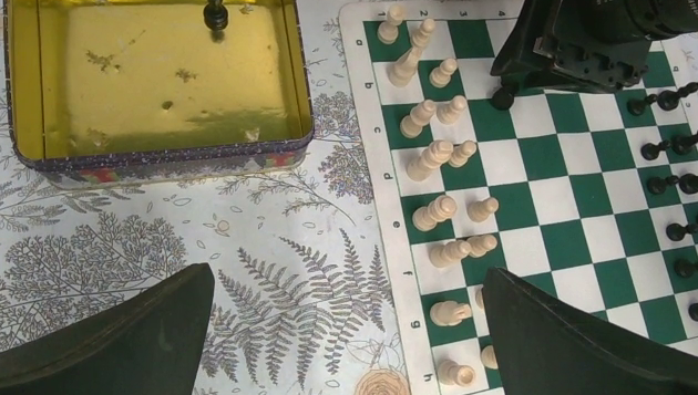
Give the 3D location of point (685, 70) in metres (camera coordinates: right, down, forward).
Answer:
(0.324, -0.123, 0.453)

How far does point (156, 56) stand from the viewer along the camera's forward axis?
13.48 inches

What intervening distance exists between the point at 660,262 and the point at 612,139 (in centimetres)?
11.2

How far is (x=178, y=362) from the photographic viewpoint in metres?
0.118

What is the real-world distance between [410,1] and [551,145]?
0.169 meters

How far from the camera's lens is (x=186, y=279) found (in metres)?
0.127

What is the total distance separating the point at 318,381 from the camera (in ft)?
1.022

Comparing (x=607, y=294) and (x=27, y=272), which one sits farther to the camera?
(x=607, y=294)

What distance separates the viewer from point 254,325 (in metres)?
0.312

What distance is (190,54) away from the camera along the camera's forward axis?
0.348m

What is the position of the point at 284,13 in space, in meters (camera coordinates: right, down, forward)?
(-0.049, -0.138, 0.365)

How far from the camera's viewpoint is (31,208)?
30.3cm

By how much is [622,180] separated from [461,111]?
0.534 feet

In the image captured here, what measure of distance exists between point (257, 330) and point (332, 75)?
197mm

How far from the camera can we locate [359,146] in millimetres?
362

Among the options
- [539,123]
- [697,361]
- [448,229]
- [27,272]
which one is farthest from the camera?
[539,123]

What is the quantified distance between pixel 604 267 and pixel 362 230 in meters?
0.202

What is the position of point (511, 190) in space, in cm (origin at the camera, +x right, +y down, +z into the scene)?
(13.0, -0.5, 37.8)

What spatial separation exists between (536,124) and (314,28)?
19.9 centimetres

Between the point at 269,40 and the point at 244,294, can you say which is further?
the point at 269,40

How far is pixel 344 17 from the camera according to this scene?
0.387 m

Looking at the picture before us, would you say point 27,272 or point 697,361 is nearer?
point 697,361

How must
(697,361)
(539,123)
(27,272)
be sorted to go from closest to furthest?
(697,361)
(27,272)
(539,123)
